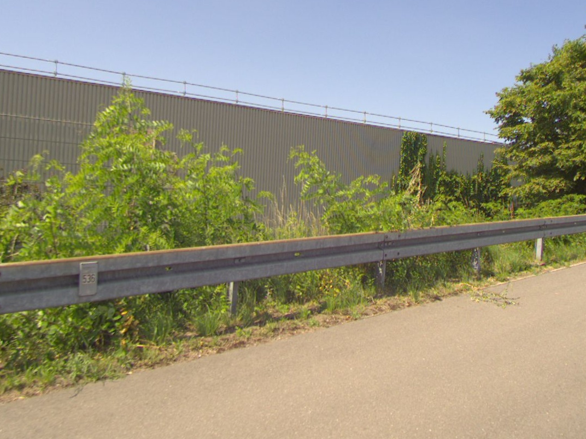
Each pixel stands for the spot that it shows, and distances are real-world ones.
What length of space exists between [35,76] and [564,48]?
2144 cm

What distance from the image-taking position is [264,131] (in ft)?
97.8

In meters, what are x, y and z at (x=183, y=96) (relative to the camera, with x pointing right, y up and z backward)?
(-5.51, 5.99, -26.97)

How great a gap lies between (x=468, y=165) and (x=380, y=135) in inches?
354

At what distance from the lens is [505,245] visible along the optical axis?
874cm

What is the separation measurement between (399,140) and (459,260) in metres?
29.2

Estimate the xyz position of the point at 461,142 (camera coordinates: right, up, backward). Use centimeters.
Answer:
(1227, 543, -3929)

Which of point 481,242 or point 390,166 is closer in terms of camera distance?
point 481,242

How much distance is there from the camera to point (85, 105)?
959 inches

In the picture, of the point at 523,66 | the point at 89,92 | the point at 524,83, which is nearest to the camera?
the point at 523,66

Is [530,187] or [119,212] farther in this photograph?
[530,187]

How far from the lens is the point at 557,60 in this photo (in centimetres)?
1878

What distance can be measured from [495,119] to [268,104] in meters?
13.1

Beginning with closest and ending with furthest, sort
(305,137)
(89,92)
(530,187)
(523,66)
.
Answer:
(530,187)
(523,66)
(89,92)
(305,137)

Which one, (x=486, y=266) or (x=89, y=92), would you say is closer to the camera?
(x=486, y=266)

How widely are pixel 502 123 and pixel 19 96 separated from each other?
65.3 feet

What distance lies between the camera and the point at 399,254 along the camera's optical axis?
599 cm

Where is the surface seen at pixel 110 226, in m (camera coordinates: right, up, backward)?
(-1.68, -0.06, -4.98)

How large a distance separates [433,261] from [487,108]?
15.7 meters

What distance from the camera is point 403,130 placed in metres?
35.9

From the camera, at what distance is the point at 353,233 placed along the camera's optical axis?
550 centimetres

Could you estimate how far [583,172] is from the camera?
1736cm

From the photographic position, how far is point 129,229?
16.3 ft
